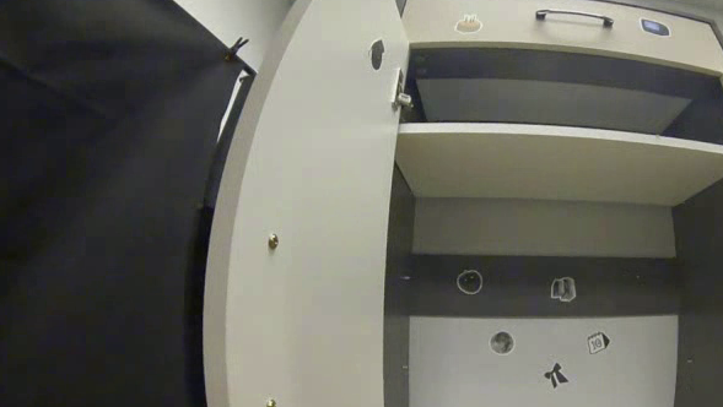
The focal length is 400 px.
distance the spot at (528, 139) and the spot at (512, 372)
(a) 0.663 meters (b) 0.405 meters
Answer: (b)
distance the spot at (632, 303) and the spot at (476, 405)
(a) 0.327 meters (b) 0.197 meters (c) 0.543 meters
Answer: (a)
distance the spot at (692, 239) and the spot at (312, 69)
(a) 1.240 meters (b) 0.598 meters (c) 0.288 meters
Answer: (b)
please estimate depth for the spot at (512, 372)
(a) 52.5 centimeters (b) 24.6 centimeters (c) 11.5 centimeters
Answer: (a)
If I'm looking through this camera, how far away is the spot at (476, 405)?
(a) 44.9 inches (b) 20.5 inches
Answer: (b)
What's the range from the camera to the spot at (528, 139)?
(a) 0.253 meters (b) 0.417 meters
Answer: (b)
